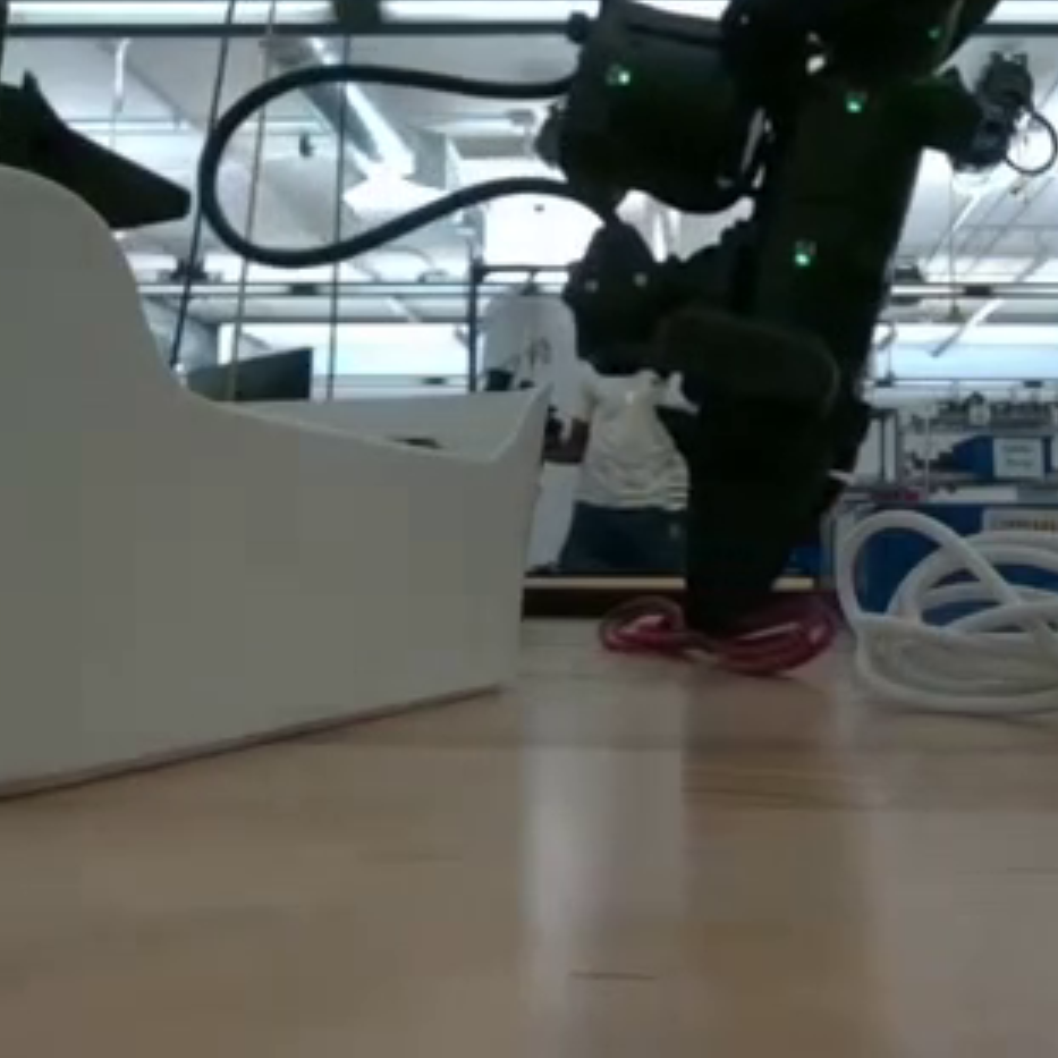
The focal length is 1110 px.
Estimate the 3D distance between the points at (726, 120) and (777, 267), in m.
0.057
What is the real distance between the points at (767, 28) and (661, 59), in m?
0.040
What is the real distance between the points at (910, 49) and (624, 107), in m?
0.110
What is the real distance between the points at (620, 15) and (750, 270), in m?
0.118
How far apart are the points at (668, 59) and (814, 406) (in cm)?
16.3
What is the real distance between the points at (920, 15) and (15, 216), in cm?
35.9
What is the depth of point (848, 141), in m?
0.395
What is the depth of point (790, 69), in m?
0.431
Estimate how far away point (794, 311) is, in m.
0.391
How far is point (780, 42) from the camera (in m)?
0.412
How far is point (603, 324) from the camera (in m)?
0.410
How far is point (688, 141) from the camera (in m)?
0.407
